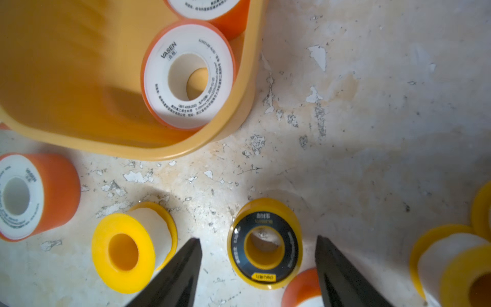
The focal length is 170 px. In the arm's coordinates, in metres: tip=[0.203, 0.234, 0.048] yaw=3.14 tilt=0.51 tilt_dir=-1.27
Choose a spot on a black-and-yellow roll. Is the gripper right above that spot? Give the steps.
Black-and-yellow roll: at (266, 270)
Where the gripper would land: (258, 228)
Gap right in the picture ≈ 0.005 m
Gap up in the picture ≈ -0.028 m
Picture right, in the arm's axes = (cos(yaw), sin(yaw)) = (cos(3.14), sin(3.14)) = (-1.000, 0.002)
Picture up, in the arm's axes = (-sin(yaw), cos(yaw)) = (-0.002, -1.000)
Move = gap right * picture right + gap up * picture up = 0.005 * (-1.000, 0.002) + (-0.028) * (-0.002, -1.000) = (-0.005, 0.028) m
New position = tip + move = (0.203, 0.234) + (-0.005, 0.028) = (0.198, 0.262) m
Distance to move = sqrt((-0.005)^2 + 0.028^2) = 0.028 m
Lined up (within 0.02 m)? 0.028 >= 0.02, so no
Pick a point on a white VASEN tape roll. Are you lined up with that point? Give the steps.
White VASEN tape roll: at (190, 46)
Where the gripper would land: (258, 228)
Gap right in the picture ≈ -0.045 m
Gap up in the picture ≈ 0.116 m
Picture right, in the arm's axes = (cos(yaw), sin(yaw)) = (cos(3.14), sin(3.14)) = (-1.000, 0.002)
Picture up, in the arm's axes = (-sin(yaw), cos(yaw)) = (-0.002, -1.000)
Move = gap right * picture right + gap up * picture up = -0.045 * (-1.000, 0.002) + 0.116 * (-0.002, -1.000) = (0.045, -0.116) m
New position = tip + move = (0.203, 0.234) + (0.045, -0.116) = (0.248, 0.118) m
Distance to move = sqrt(0.045^2 + (-0.116)^2) = 0.124 m
Lined up (within 0.02 m)? 0.124 >= 0.02, so no
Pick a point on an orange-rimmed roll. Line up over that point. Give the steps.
Orange-rimmed roll: at (50, 207)
Where the gripper would land: (258, 228)
Gap right in the picture ≈ -0.177 m
Gap up in the picture ≈ 0.006 m
Picture right, in the arm's axes = (cos(yaw), sin(yaw)) = (cos(3.14), sin(3.14)) = (-1.000, 0.002)
Picture up, in the arm's axes = (-sin(yaw), cos(yaw)) = (-0.002, -1.000)
Move = gap right * picture right + gap up * picture up = -0.177 * (-1.000, 0.002) + 0.006 * (-0.002, -1.000) = (0.177, -0.006) m
New position = tip + move = (0.203, 0.234) + (0.177, -0.006) = (0.380, 0.228) m
Distance to move = sqrt(0.177^2 + (-0.006)^2) = 0.177 m
Lined up before moving (within 0.02 m)? 0.177 >= 0.02, so no
